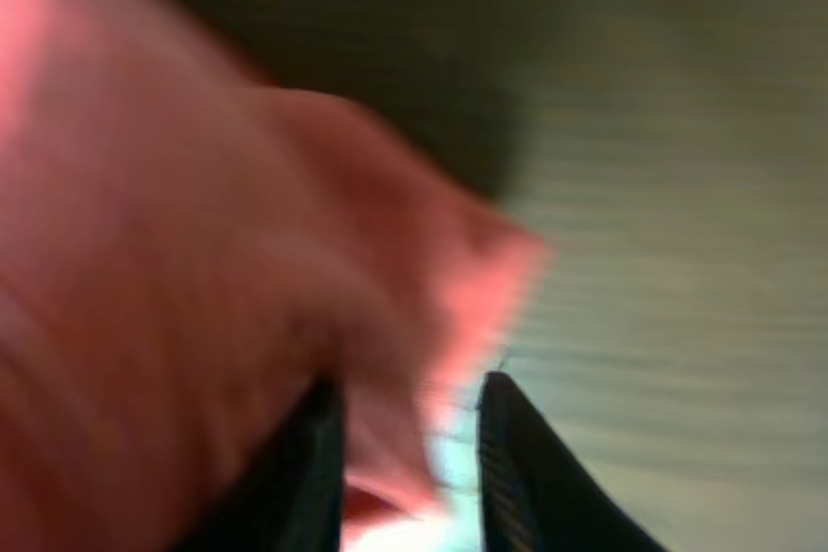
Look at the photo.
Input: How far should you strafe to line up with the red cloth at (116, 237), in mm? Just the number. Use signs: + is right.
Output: -61
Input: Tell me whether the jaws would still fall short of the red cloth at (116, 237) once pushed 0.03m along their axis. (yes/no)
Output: Yes.
